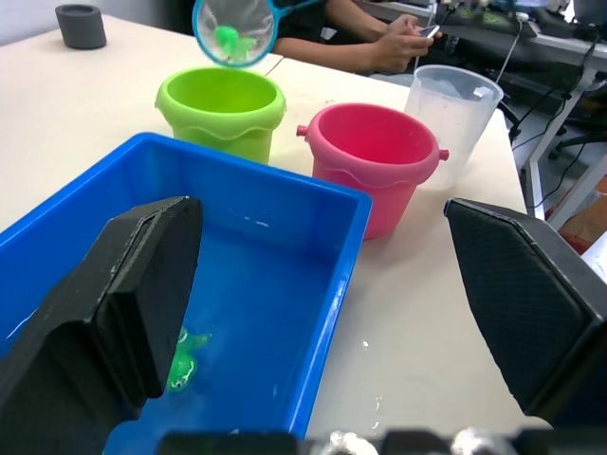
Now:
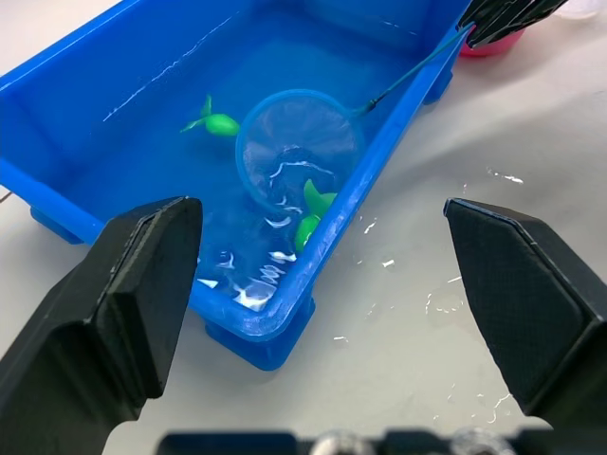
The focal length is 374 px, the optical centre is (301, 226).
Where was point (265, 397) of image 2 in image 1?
out of view
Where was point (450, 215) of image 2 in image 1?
on the gripper
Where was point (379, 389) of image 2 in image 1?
out of view
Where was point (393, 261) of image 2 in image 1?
out of view
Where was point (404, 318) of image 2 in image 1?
out of view
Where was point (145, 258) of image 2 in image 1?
on the gripper
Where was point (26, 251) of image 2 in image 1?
out of view
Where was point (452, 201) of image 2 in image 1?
on the gripper
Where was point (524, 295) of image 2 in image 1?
on the gripper
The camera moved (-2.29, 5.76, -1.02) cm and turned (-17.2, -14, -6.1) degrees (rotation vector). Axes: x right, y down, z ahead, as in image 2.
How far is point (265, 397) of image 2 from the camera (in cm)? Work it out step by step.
Match in image 1: out of view, so can't triangulate
Estimated depth ≈ 20.6 cm
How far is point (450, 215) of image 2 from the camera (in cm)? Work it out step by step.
Match in image 1: it moves with the camera, so can't triangulate
Estimated depth ≈ 9.8 cm
